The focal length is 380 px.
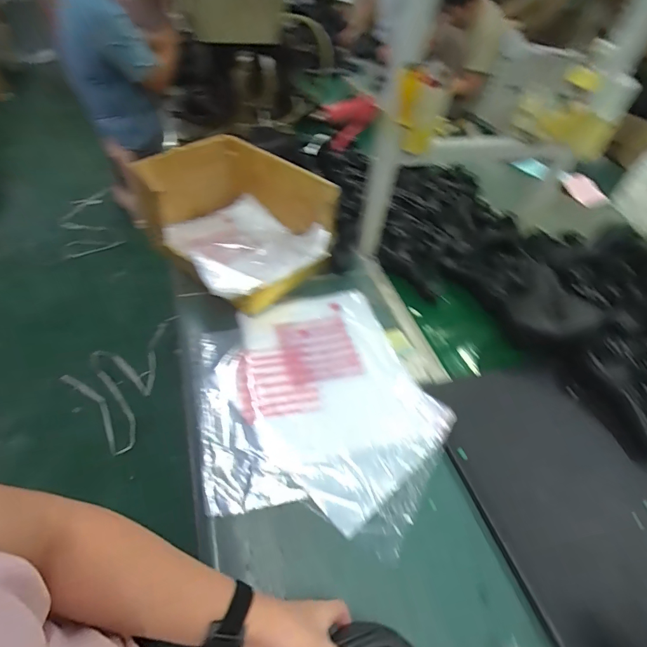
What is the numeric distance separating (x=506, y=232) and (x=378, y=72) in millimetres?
1604

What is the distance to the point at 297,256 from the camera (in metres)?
0.902

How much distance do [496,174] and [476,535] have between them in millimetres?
1142

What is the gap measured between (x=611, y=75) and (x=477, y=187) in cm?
44.7

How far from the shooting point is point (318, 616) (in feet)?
1.317

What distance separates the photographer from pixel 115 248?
78.27 inches

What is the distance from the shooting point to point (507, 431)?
0.702 m

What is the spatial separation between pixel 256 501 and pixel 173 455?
879 mm

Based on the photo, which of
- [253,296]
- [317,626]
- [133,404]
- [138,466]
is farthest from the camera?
[133,404]

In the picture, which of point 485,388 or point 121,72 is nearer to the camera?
point 485,388

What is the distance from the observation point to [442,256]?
1020 mm

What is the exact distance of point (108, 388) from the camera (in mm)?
1490

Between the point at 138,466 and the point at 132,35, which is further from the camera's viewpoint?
the point at 132,35

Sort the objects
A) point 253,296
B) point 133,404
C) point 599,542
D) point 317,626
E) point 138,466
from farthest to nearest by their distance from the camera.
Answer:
point 133,404
point 138,466
point 253,296
point 599,542
point 317,626

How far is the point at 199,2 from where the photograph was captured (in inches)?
43.09

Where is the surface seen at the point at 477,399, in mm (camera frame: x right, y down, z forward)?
(298, 149, 745)

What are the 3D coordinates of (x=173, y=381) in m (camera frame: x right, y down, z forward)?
(-0.630, 0.243, 1.574)

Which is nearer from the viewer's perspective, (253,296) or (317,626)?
(317,626)

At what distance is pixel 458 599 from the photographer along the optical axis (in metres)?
0.554

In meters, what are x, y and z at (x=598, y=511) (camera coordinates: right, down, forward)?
(0.437, 0.300, 0.613)

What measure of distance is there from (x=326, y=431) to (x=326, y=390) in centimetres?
9.0

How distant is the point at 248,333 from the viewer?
863mm

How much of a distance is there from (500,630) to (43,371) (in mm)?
1684
